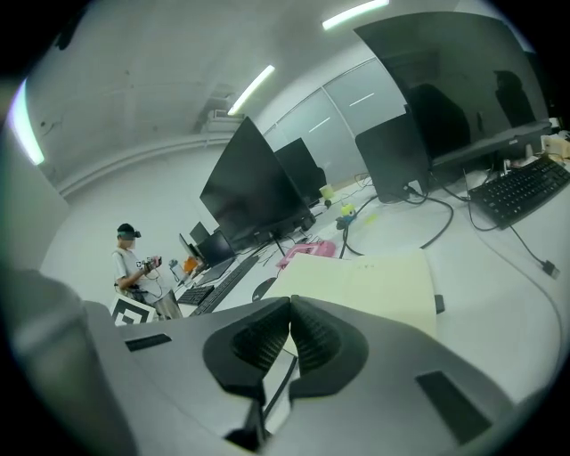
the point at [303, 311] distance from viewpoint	83 mm
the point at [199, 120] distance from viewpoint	2492 mm
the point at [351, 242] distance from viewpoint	360 mm
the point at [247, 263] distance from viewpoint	635 mm
